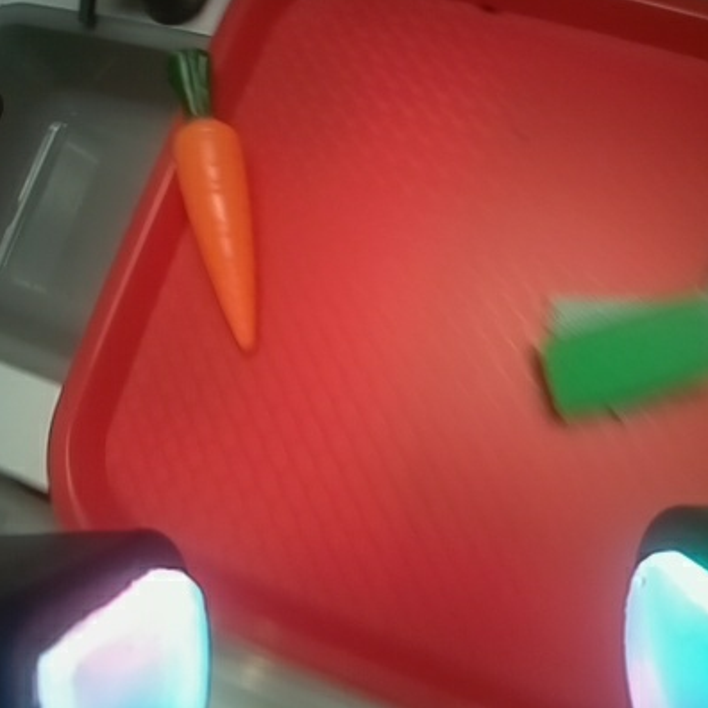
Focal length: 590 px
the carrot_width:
0.03 m
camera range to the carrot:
0.26 m
